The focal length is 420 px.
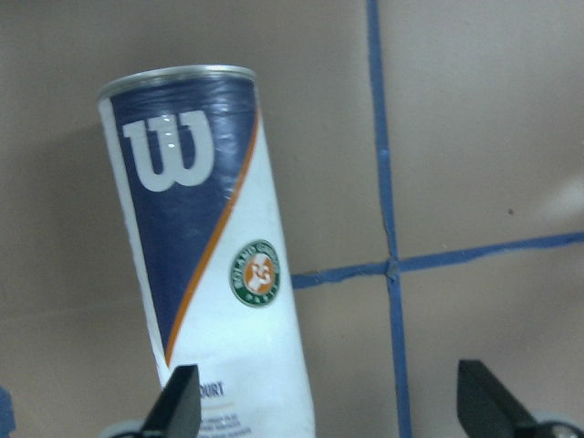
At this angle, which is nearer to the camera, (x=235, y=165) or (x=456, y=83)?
(x=235, y=165)

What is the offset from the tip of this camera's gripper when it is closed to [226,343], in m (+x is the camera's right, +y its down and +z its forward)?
(-0.042, -0.004, 0.025)

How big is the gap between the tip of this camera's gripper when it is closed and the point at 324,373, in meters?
0.126

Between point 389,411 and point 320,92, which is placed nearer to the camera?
point 320,92

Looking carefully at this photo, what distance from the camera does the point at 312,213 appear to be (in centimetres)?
27.2

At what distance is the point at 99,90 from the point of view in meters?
0.231

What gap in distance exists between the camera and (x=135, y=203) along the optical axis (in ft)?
0.590

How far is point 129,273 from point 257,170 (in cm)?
10.5

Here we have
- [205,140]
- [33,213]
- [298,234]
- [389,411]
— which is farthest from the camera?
[389,411]

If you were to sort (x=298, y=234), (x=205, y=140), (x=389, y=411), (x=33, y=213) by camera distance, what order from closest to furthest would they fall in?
(x=205, y=140), (x=33, y=213), (x=298, y=234), (x=389, y=411)

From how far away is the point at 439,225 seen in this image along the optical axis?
0.991 feet

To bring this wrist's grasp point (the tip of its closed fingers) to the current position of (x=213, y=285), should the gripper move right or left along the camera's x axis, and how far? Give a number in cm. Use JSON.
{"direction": "left", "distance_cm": 4.7}

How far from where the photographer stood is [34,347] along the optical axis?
0.225 meters

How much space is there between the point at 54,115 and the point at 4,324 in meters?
0.113

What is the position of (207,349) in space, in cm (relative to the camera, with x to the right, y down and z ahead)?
(-3.9, 5.8, 18.3)

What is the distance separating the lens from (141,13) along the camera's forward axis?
0.236 m

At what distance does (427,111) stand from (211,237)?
0.628 ft

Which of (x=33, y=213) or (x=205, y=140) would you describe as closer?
(x=205, y=140)

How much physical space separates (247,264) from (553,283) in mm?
275

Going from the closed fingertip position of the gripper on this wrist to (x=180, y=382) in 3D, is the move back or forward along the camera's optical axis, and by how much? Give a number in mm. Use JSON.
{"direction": "back", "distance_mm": 29}

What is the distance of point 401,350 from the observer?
29.6 cm

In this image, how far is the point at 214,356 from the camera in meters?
0.184

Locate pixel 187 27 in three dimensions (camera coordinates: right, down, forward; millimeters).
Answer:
(-64, -109, 244)

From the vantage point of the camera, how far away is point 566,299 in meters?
0.343

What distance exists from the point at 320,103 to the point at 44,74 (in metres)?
0.157

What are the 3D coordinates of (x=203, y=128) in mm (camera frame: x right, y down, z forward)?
(-39, -37, 175)

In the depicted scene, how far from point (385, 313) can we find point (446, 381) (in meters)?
0.075
